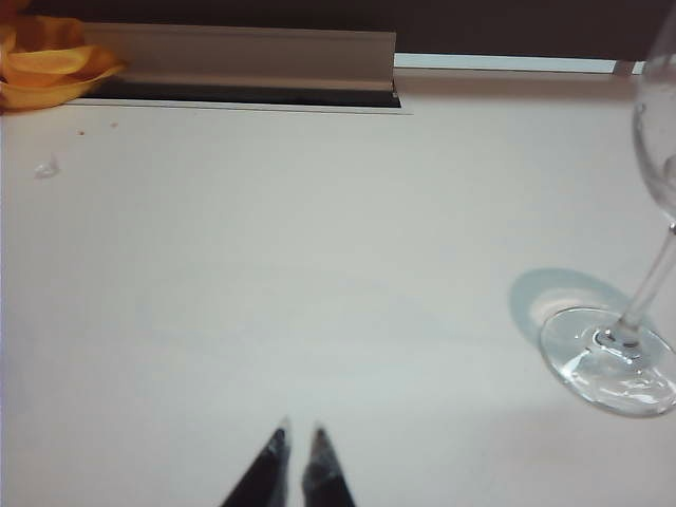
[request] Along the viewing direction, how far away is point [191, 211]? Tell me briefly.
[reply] Looks like 35.7cm.
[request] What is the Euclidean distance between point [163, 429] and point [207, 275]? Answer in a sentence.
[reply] I get 10.7cm.
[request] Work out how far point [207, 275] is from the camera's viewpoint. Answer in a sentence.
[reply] The depth is 30.3cm.
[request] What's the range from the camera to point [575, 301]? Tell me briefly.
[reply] Roughly 29.7cm.
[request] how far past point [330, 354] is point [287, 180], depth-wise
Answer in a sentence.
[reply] My estimate is 14.1cm.
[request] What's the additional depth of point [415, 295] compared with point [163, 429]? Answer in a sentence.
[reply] I'd say 7.6cm.
